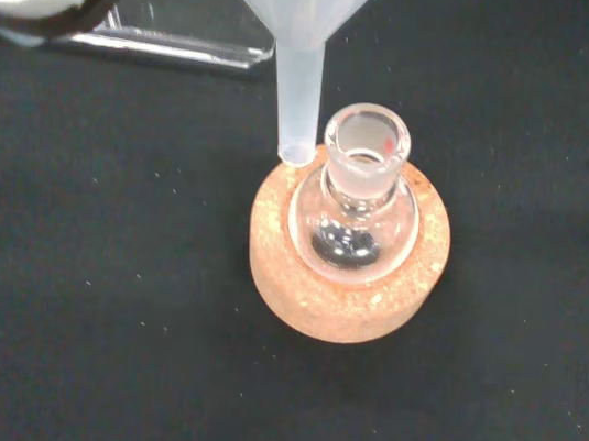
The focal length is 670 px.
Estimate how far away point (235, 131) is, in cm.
31.1
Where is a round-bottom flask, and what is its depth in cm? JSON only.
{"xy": [353, 213], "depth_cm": 23.1}
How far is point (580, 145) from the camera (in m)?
0.335
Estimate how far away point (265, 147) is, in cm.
30.8
